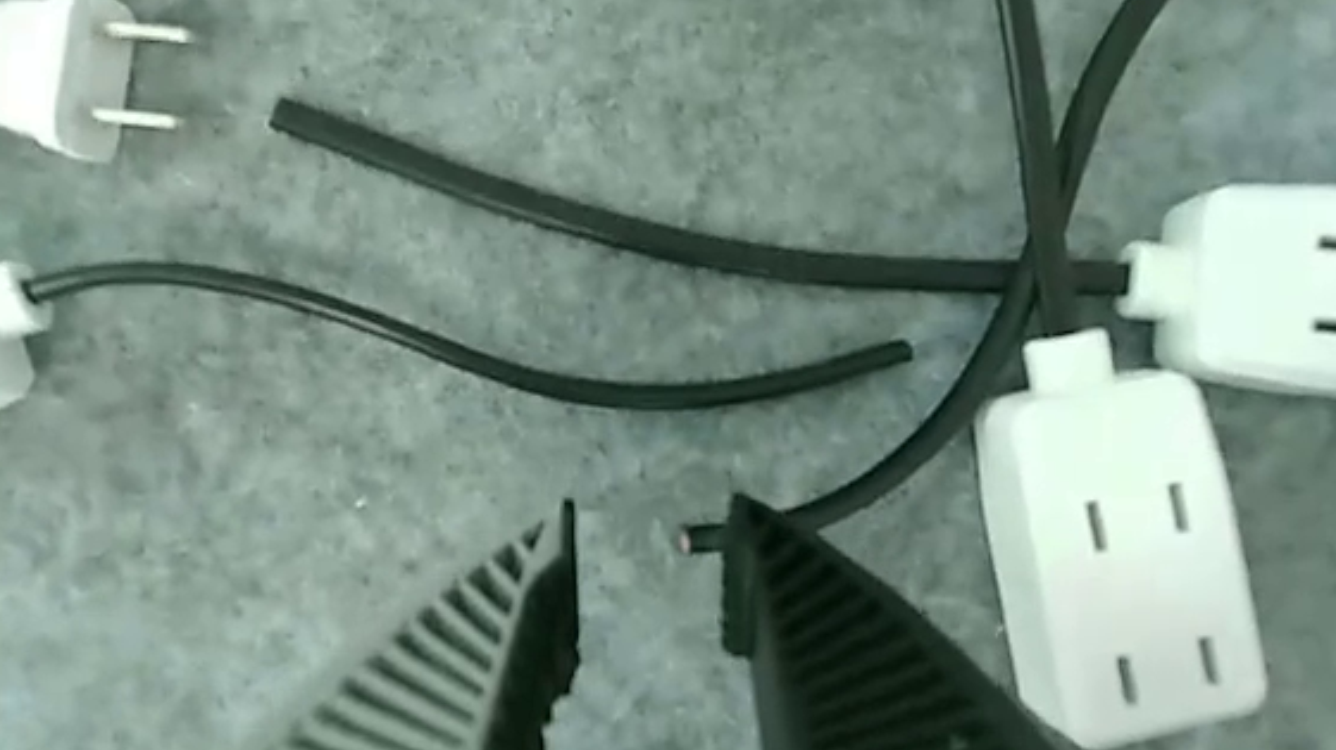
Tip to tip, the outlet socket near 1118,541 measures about 2.2 inches.
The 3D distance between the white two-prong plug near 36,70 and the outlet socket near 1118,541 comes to 6.5 inches.
